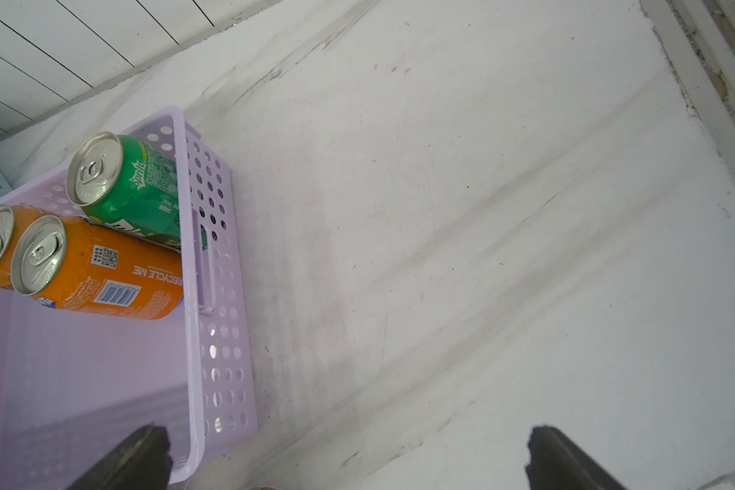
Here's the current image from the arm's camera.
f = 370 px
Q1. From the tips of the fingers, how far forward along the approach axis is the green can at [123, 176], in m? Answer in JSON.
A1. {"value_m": 0.188}

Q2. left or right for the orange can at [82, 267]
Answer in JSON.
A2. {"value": "left"}

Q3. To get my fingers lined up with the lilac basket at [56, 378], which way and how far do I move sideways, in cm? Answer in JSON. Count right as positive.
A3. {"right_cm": -30.0}

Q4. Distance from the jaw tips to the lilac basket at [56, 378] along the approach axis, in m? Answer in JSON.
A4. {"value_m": 0.214}

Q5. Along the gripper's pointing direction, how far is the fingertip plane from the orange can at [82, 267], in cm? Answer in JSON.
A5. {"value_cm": 16.0}

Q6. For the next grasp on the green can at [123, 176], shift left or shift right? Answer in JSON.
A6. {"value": "left"}

